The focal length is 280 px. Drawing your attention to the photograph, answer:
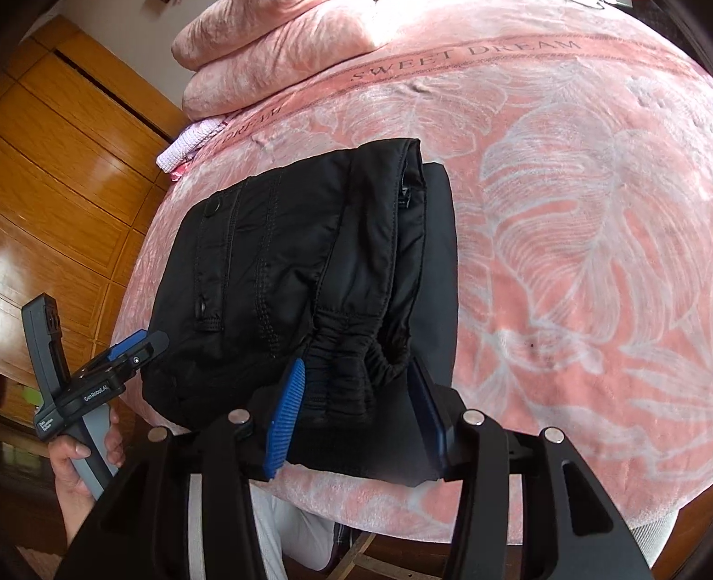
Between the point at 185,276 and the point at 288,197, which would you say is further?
the point at 185,276

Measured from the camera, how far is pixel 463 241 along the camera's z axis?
0.642ft

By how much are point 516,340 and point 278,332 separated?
5.71 inches

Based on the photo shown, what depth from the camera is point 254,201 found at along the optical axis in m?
0.202

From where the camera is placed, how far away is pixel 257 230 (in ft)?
0.621

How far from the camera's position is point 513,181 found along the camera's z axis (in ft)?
0.624

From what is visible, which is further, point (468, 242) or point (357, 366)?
point (468, 242)

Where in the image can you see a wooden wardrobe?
(47, 168)

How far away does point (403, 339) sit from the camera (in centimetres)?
14.1

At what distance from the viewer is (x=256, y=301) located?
169 millimetres

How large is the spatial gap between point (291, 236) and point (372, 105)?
269mm

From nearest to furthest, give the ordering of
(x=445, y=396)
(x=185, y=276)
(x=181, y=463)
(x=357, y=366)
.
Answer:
(x=181, y=463), (x=445, y=396), (x=357, y=366), (x=185, y=276)

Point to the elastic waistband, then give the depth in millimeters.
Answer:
[354,366], 136 millimeters

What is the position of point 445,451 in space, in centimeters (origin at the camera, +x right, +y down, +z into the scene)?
(2.5, 4.5, 6.7)

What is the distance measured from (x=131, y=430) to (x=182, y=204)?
167.9 centimetres

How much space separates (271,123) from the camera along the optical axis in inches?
18.70

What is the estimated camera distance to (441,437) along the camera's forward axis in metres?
0.071

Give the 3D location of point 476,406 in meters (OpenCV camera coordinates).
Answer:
(0.072, 0.069, 0.149)

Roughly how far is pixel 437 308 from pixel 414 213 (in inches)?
2.26
